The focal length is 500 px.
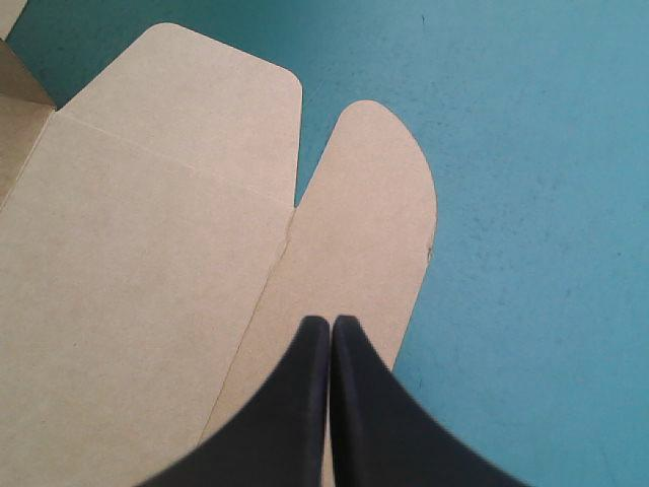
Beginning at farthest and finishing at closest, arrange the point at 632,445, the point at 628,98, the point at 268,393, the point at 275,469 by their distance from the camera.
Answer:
the point at 628,98 > the point at 632,445 > the point at 268,393 > the point at 275,469

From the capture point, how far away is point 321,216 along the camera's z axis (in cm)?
35.5

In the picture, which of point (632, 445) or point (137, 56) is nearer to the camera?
point (632, 445)

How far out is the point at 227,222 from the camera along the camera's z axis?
1.159ft

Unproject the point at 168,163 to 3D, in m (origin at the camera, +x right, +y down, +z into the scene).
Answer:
(-0.112, -0.041, 0.364)

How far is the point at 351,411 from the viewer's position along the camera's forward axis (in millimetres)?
79

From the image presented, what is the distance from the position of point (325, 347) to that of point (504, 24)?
35.9 cm

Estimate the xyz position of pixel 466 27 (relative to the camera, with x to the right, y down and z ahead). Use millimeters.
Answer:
(109, -146, 385)

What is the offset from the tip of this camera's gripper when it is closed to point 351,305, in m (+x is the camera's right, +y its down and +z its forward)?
(0.018, 0.026, 0.216)

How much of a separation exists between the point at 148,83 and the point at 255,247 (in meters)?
0.154

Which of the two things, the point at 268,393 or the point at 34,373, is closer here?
the point at 268,393

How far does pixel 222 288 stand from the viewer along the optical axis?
34.2cm

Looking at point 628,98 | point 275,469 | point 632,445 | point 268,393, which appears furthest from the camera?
point 628,98

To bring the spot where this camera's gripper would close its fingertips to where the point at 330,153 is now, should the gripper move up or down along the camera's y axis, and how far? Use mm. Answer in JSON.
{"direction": "up", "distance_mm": 81}

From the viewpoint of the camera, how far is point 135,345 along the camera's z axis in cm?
33.1

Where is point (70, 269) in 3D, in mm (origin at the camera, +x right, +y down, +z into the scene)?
(-172, 34, 344)

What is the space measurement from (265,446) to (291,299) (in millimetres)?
275

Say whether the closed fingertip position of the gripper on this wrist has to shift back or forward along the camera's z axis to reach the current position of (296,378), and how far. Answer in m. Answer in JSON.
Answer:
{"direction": "back", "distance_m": 0.034}

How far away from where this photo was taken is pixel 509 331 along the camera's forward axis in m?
0.329

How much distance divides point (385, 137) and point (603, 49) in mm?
174

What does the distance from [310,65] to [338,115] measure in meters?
0.047

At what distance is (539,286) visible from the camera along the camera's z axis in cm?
33.4

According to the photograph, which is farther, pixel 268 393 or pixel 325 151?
pixel 325 151

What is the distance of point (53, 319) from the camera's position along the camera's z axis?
13.22 inches

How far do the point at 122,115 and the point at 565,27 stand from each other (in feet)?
1.108

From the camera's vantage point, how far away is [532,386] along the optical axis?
319 millimetres

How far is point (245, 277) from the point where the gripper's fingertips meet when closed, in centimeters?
22.8
